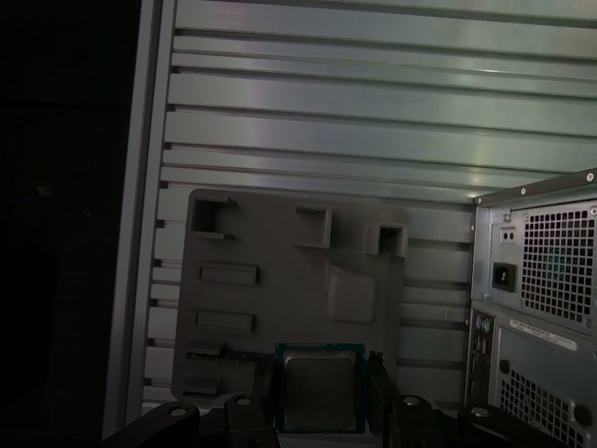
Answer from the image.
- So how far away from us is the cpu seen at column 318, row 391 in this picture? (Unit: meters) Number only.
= 0.15
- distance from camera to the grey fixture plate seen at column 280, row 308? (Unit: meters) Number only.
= 0.36
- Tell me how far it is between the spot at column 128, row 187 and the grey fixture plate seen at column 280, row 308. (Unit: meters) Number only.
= 0.20
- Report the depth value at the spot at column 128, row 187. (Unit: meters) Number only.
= 0.37
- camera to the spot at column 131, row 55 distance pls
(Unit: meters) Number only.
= 1.25
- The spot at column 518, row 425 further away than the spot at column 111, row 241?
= no
